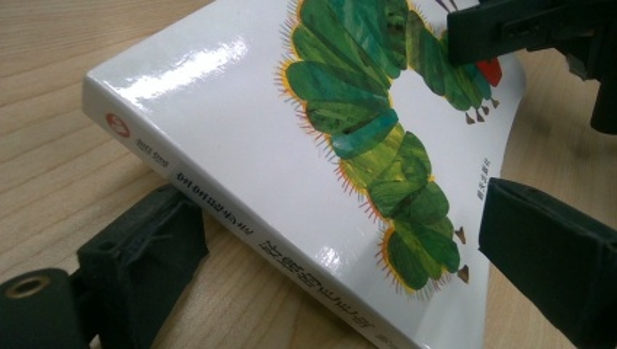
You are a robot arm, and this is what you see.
Query: At what distance from the camera does the spot at column 339, row 230 appear? Measure in m.
Result: 0.079 metres
Query: Would you say the spot at column 383, row 255 is behind the spot at column 498, row 325, depth-wise, from the camera's view? Write 1 for yes and 0 for no.
Result: 0
Query: What's the distance from my viewpoint to the spot at column 496, row 181? Measure in m.
Result: 0.087 metres
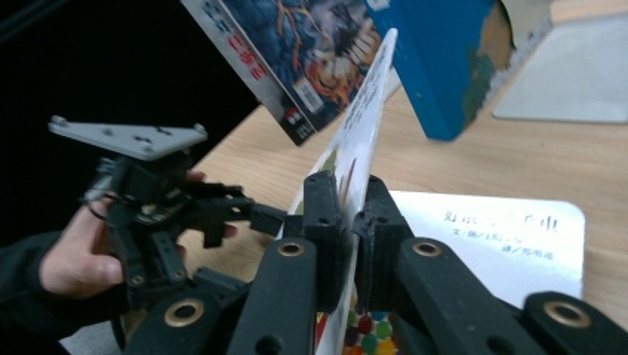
Query: At what distance from the camera does the spot at column 157, row 210 appear? Measure in m.
Result: 0.234 metres
Query: Would you say the spot at column 285, row 119 is behind the spot at column 489, row 92, depth-wise, from the camera's view? Write 1 for yes and 0 for no.
Result: 1
Query: What's the distance from my viewpoint to the spot at column 550, row 129? Measure in m.
Result: 0.220 metres
